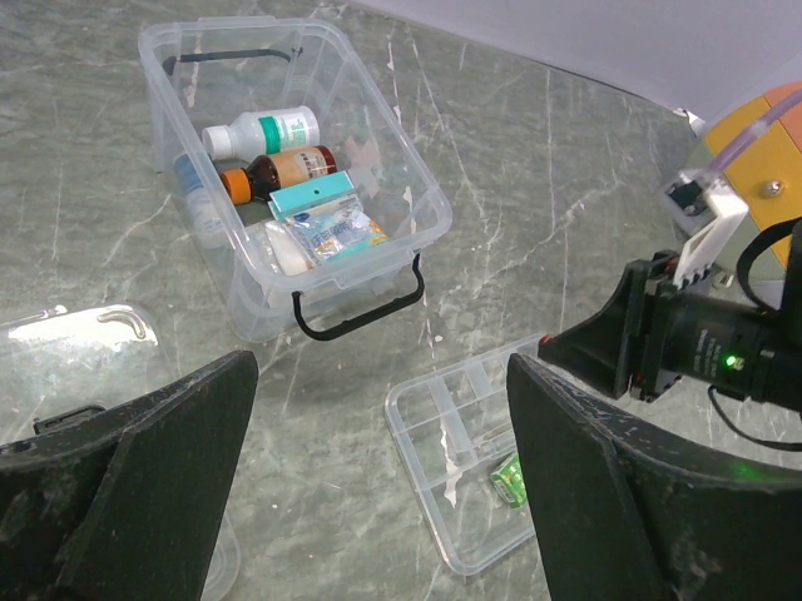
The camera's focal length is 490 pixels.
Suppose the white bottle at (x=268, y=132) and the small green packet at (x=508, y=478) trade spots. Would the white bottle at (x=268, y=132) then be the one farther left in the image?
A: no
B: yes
A
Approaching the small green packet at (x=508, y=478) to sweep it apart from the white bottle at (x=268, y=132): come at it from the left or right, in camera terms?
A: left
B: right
A
